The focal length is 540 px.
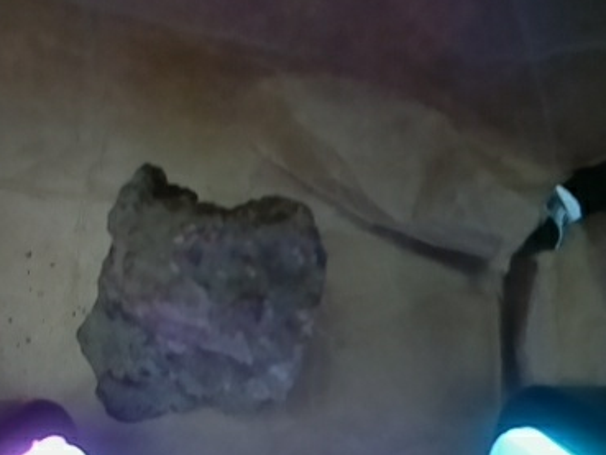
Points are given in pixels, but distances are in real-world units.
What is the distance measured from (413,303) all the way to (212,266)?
0.158 ft

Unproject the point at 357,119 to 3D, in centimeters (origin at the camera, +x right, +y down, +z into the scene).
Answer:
(0.9, -1.8, 9.2)

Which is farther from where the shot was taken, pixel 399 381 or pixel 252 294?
pixel 399 381

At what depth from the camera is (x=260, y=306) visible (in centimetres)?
6.3

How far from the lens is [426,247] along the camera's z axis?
3.90 inches

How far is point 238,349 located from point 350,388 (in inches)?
1.36

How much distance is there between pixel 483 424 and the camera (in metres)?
0.09

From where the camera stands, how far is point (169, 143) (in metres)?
0.10

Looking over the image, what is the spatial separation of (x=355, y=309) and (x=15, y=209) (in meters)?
0.06

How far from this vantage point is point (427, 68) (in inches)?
3.38

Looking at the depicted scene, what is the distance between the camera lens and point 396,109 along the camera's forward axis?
9.2cm

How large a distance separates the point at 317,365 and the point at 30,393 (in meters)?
0.05

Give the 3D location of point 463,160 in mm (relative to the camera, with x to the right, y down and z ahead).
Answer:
(27, -11, 92)

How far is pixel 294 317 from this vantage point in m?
0.07

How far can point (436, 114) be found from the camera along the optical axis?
0.09 metres

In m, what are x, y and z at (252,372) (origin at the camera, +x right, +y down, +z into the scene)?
(-0.006, 0.018, 0.067)

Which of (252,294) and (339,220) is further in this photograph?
(339,220)

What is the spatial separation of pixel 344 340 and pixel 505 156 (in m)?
0.04

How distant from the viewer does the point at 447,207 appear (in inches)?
3.67
